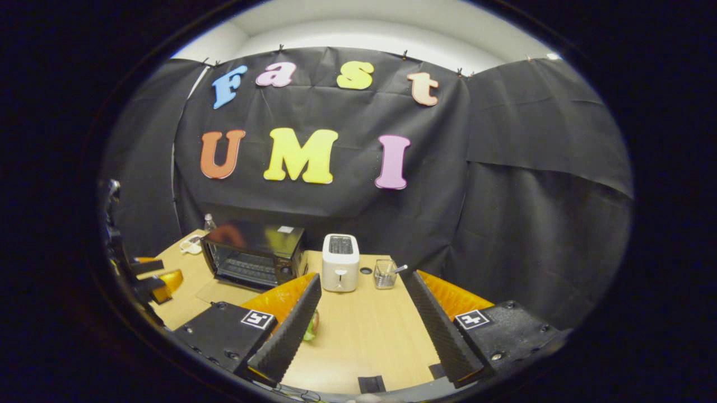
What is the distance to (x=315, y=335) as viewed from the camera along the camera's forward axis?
0.351 m

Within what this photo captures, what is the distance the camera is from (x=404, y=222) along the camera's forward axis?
912mm

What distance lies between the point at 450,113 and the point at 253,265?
1.251 metres

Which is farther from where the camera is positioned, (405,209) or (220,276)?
(405,209)

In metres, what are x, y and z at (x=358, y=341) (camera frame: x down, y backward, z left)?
(0.414, -0.351, 0.004)

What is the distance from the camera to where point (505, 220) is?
582 mm

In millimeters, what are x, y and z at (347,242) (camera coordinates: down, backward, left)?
(154, -648, 46)

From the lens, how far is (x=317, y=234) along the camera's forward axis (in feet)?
2.877

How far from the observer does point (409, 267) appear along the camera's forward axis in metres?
0.968

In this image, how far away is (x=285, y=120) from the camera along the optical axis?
76.0cm

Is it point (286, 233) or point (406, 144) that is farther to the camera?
point (406, 144)

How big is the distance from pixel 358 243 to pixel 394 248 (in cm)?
19.7

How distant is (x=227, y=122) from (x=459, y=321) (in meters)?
1.151

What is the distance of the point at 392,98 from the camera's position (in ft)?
2.546

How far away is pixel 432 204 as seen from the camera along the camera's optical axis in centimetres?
89.7

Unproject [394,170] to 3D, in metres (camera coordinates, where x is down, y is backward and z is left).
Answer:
(-0.194, -0.847, -0.165)

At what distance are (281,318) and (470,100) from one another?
4.169 feet

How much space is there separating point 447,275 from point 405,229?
0.410 metres

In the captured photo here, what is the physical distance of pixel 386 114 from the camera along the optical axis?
31.18 inches

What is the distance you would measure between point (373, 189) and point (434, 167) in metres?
0.349

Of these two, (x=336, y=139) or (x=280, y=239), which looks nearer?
(x=280, y=239)
